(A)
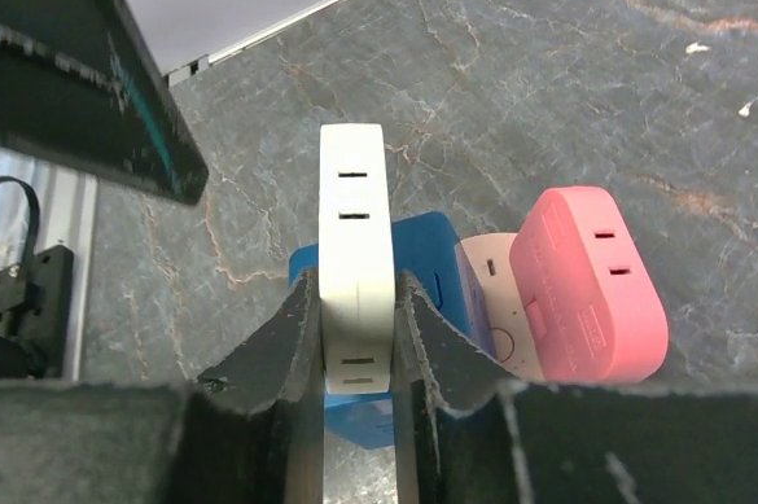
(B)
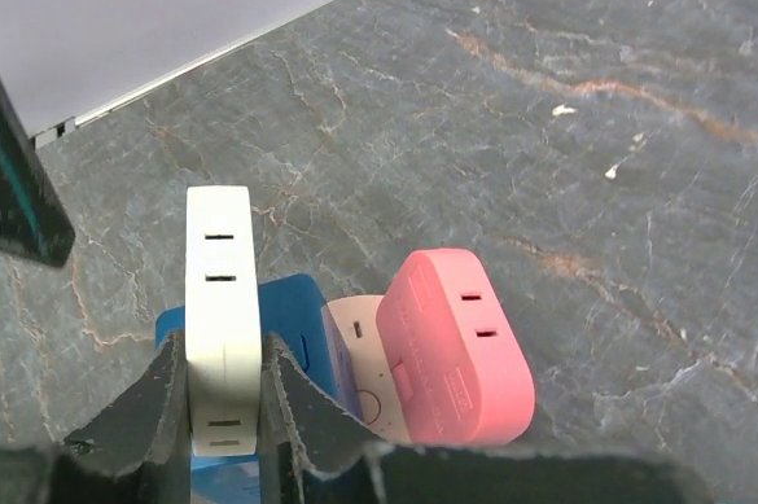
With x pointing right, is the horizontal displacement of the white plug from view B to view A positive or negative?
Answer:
Positive.
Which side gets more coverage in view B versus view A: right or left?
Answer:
Right.
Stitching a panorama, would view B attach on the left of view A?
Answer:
No.
